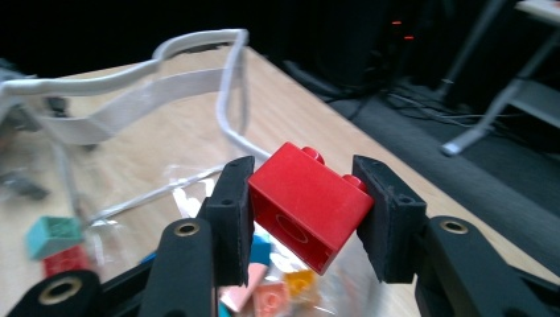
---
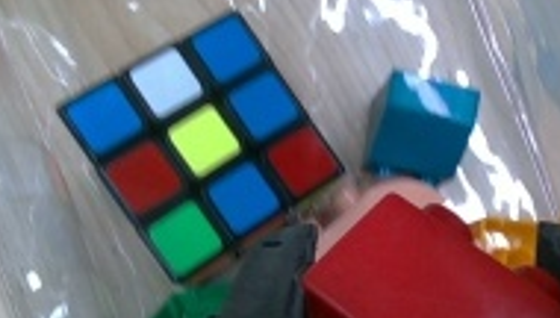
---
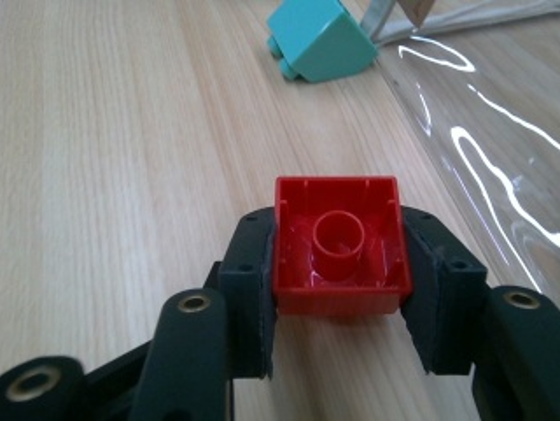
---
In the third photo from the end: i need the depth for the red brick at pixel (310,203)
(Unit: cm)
7.6 cm.

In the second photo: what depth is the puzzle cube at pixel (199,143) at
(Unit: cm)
17.6 cm.

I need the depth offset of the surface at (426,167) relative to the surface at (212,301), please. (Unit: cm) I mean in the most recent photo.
7.2 cm.

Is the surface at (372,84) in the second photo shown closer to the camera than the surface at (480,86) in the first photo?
Yes.

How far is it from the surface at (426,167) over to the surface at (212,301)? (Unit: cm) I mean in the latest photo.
10.4 cm.

